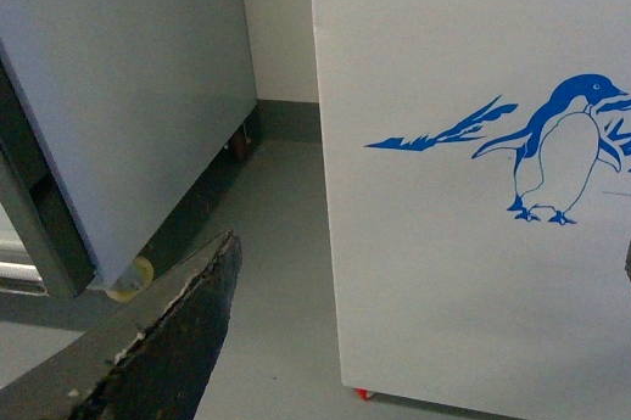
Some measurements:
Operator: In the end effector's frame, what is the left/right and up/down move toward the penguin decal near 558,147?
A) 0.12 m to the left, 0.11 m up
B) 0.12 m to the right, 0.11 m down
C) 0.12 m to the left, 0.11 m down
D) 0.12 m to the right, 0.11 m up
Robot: B
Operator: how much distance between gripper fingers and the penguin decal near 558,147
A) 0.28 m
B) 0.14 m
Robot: A
